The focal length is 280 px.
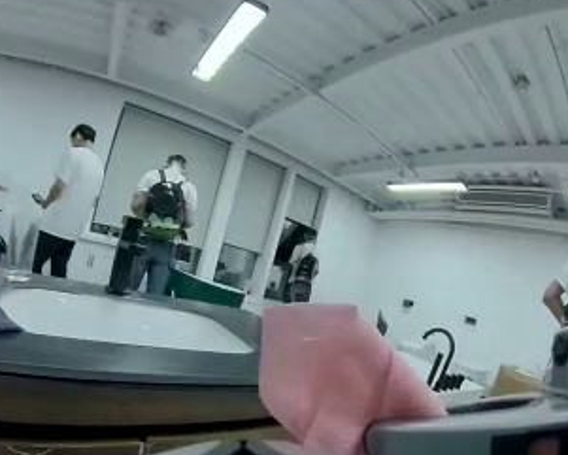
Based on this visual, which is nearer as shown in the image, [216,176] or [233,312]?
[233,312]

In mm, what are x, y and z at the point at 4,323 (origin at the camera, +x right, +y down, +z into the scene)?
(-307, 88, 211)

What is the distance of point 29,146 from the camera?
2553mm

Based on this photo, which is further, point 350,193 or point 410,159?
point 350,193

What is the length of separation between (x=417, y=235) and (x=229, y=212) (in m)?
3.245

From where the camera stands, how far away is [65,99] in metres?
2.805

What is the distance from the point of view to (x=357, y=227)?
5.384 m

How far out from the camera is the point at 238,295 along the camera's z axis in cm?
332.8

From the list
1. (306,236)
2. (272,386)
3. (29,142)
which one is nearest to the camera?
(272,386)

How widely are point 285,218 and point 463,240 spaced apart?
2.841 metres

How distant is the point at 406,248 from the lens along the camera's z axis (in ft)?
16.516

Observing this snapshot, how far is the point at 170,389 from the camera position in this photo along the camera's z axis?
0.835 ft

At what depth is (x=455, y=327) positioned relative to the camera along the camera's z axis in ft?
12.900

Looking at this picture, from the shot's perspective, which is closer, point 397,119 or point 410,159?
point 397,119

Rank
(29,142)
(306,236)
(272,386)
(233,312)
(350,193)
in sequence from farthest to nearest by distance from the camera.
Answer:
(350,193)
(306,236)
(29,142)
(233,312)
(272,386)

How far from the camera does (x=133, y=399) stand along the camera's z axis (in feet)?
0.748

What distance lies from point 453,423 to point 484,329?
4.709m

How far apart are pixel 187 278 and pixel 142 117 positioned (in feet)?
7.293

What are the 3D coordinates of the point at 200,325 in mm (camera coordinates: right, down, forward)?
(-169, 198, 540)

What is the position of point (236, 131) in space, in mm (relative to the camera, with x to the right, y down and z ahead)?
(-648, -1412, 4172)

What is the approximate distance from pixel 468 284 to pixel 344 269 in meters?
2.065

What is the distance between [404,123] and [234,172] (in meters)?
2.271

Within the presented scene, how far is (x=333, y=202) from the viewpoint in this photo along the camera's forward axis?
5088mm
